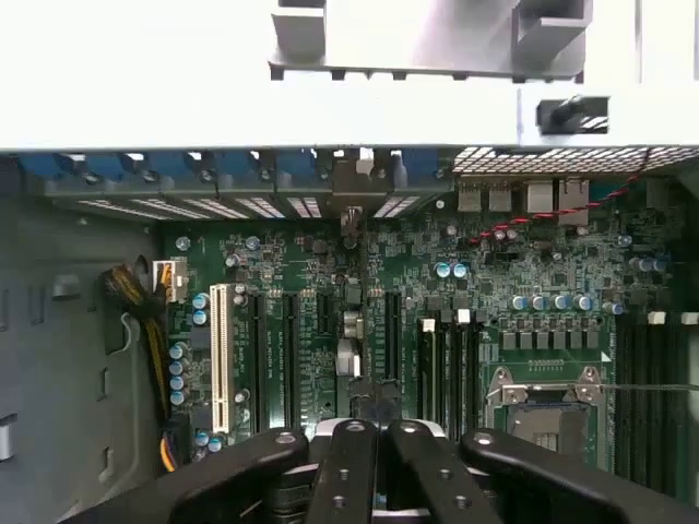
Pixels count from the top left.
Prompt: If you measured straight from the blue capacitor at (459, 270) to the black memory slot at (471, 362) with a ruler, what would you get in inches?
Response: 2.2 in

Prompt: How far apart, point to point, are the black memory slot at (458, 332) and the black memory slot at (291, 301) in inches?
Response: 4.0 in

